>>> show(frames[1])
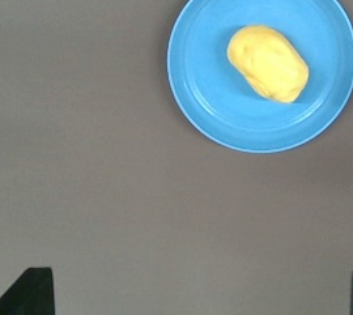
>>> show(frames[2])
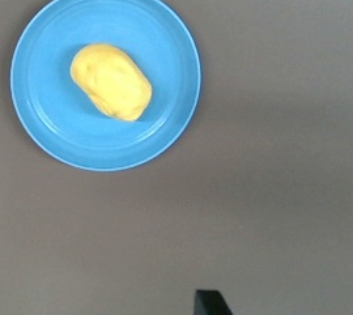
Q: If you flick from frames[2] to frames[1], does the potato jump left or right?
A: right
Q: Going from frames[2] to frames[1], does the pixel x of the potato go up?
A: yes
